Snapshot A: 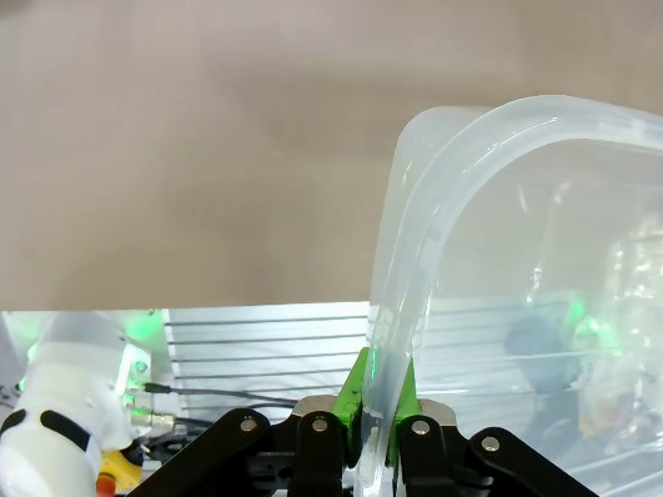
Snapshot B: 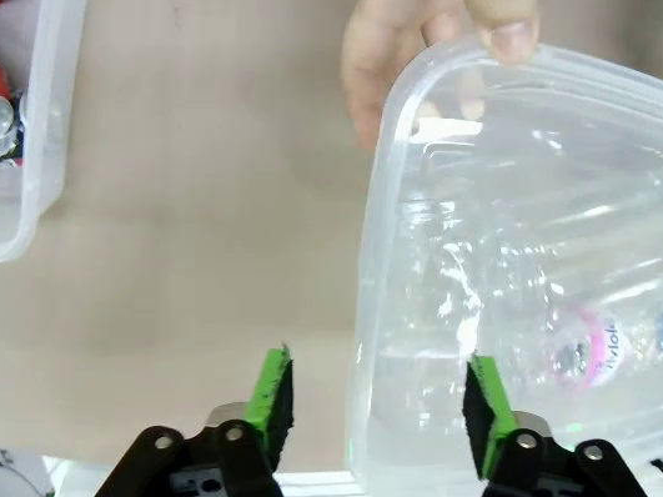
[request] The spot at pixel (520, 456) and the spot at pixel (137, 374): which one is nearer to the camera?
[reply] the spot at pixel (520, 456)
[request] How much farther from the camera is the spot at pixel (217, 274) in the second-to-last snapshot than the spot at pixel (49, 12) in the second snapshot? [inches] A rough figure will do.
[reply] 7in
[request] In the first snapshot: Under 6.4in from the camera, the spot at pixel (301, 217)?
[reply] no
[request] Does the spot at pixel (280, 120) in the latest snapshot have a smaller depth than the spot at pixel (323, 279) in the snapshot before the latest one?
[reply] yes
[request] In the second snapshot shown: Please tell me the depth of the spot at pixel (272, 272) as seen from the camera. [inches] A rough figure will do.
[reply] 14in
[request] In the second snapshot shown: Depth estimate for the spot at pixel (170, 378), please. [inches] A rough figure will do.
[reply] 15in
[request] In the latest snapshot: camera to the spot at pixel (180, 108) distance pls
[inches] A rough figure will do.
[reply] 13in
